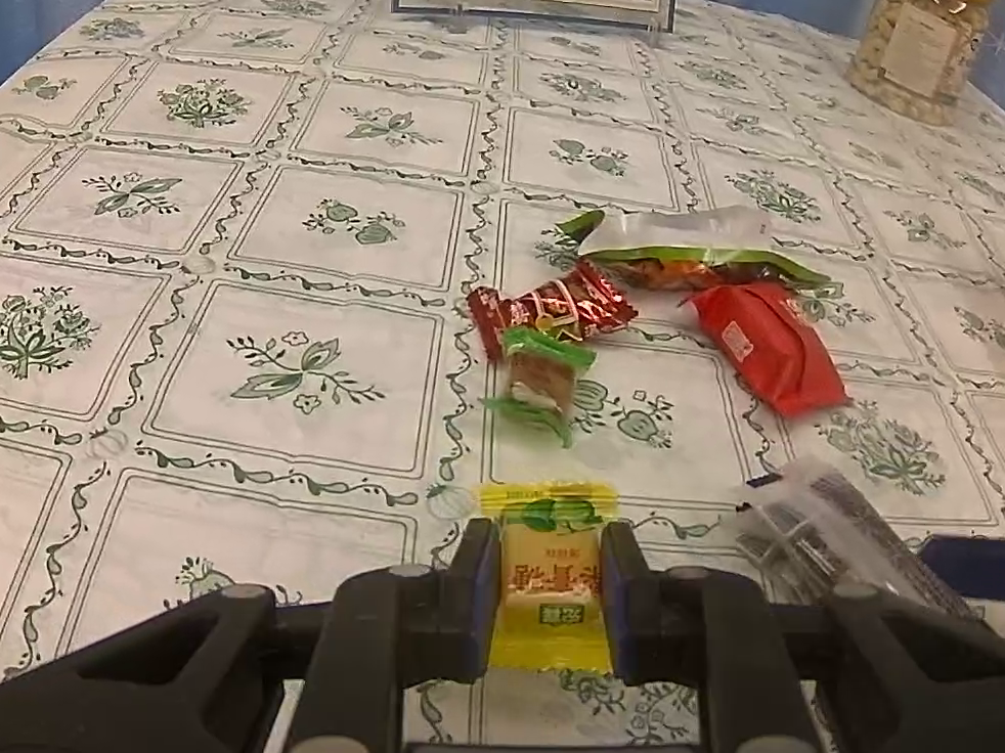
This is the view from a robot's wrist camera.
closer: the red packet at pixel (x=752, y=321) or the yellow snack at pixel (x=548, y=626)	the yellow snack
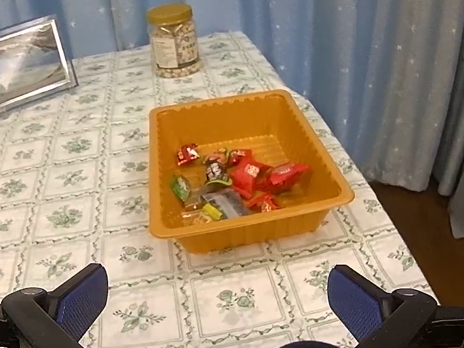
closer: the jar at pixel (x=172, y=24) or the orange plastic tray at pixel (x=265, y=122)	the orange plastic tray
